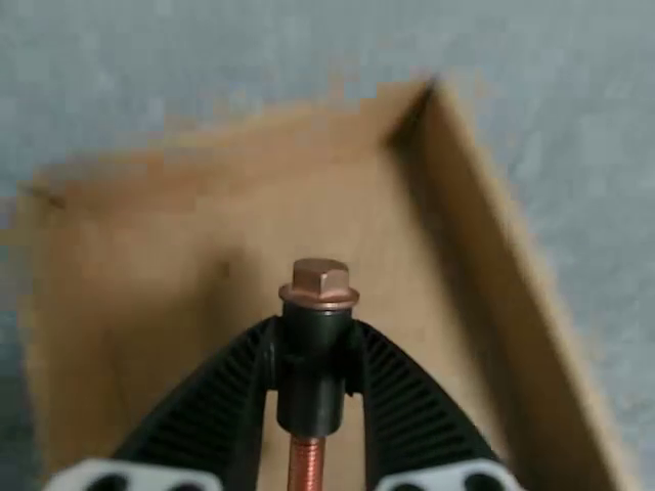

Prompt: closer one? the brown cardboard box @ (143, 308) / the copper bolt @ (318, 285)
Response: Looking at the brown cardboard box @ (143, 308) and the copper bolt @ (318, 285), what sits nearer the lens is the copper bolt.

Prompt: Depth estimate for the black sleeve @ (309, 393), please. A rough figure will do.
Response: The estimated depth of the black sleeve @ (309, 393) from the camera is 11 cm.

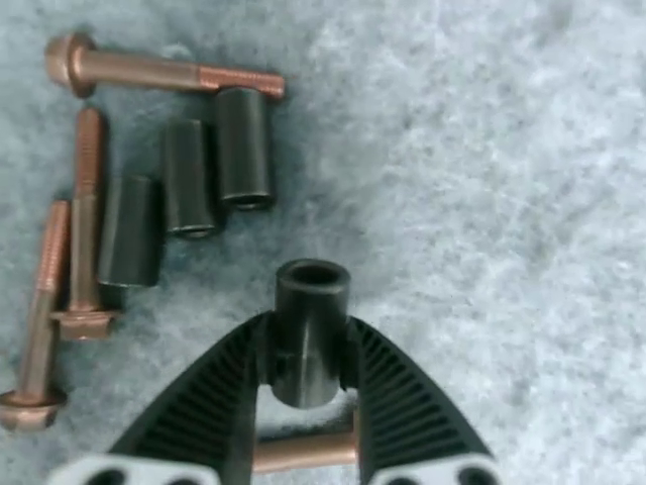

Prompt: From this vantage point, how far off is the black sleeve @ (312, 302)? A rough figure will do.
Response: The depth of the black sleeve @ (312, 302) is 11 cm.

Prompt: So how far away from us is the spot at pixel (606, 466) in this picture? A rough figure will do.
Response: Seen from the camera, the spot at pixel (606, 466) lies at a depth of 15 cm.

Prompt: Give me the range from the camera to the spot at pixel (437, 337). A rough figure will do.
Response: The spot at pixel (437, 337) has a depth from the camera of 15 cm.

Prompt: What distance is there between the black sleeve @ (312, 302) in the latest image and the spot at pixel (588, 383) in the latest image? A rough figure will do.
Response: The estimated distance from the spot at pixel (588, 383) in the latest image to the black sleeve @ (312, 302) in the latest image is 10 cm.

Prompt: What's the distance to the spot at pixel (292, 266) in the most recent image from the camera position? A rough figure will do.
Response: Along the camera's viewing axis, the spot at pixel (292, 266) in the most recent image is 12 cm out.

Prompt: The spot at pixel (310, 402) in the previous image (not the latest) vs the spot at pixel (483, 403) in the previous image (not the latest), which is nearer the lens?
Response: When the spot at pixel (310, 402) in the previous image (not the latest) and the spot at pixel (483, 403) in the previous image (not the latest) are compared by distance to the camera, the closer is the spot at pixel (310, 402) in the previous image (not the latest).

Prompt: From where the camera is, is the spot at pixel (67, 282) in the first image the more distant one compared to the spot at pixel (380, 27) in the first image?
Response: No

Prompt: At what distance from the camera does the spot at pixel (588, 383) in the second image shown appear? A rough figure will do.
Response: Seen from the camera, the spot at pixel (588, 383) in the second image shown lies at a depth of 15 cm.

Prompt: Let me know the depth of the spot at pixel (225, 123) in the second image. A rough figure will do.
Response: In camera coordinates, the spot at pixel (225, 123) in the second image has a depth of 14 cm.

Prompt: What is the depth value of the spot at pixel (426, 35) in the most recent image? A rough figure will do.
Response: The depth of the spot at pixel (426, 35) in the most recent image is 15 cm.

